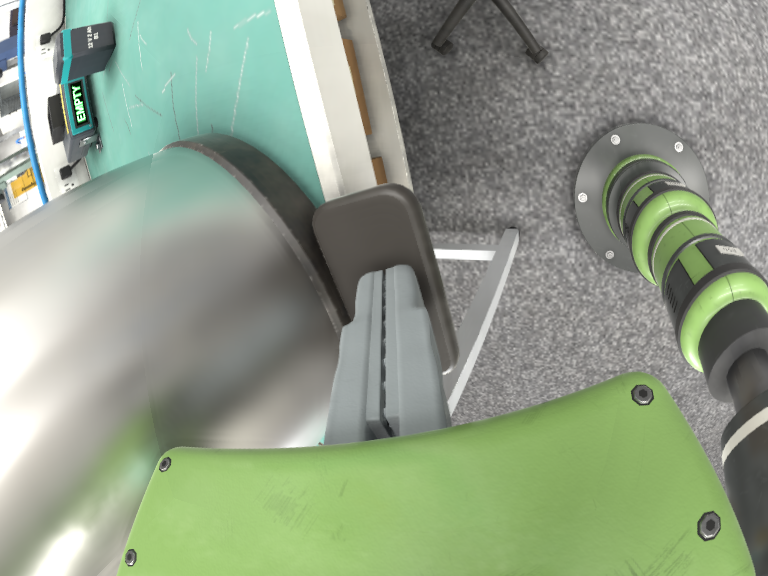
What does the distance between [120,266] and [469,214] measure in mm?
951

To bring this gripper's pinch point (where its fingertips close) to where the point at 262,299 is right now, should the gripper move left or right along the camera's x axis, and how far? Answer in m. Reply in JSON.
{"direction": "left", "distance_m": 0.052}

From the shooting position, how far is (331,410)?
70 mm

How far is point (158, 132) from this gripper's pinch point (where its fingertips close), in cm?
23.6

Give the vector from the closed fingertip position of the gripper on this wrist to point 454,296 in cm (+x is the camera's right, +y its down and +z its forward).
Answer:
(25.6, 4.0, 98.0)

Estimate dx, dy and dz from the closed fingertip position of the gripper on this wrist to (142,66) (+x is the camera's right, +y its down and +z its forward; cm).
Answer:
(-21.3, -18.3, 1.6)

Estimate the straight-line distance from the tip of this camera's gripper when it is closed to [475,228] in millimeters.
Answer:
870

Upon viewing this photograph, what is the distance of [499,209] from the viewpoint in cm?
87.4

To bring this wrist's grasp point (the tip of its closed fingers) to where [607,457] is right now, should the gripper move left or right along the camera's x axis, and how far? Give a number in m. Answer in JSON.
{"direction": "right", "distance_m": 0.027}

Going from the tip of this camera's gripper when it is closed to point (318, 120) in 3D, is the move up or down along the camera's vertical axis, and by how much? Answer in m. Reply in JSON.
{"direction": "up", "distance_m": 0.066}

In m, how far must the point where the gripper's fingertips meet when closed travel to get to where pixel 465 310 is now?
1.036

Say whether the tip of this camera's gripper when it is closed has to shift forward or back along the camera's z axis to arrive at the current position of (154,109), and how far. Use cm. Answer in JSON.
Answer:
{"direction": "forward", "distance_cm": 3.4}

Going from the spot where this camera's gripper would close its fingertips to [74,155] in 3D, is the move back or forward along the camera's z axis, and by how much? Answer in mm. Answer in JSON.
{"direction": "forward", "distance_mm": 141}

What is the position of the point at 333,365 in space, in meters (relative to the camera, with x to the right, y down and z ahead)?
(-0.025, 0.039, 0.151)

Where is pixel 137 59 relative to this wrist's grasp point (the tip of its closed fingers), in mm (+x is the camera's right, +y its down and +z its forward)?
(-224, -196, 14)

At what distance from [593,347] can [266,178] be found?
1157 mm

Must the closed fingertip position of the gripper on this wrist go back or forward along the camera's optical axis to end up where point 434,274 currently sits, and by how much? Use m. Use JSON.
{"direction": "back", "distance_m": 0.023}

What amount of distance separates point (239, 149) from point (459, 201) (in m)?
0.869

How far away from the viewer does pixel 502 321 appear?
107.4 centimetres

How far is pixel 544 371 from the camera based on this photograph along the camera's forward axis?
3.560 feet
